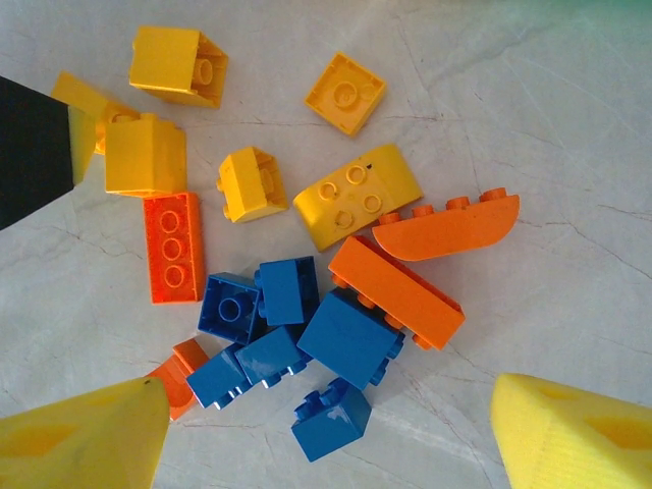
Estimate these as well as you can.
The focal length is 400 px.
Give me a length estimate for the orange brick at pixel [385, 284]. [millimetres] 63 mm
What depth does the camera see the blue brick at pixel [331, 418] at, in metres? 0.19 m
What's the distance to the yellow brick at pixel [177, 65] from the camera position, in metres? 0.21 m
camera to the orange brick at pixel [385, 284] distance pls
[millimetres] 183 mm
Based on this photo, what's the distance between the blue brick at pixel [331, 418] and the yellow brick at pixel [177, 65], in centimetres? 19 cm
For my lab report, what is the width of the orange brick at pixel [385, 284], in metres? 0.02 m
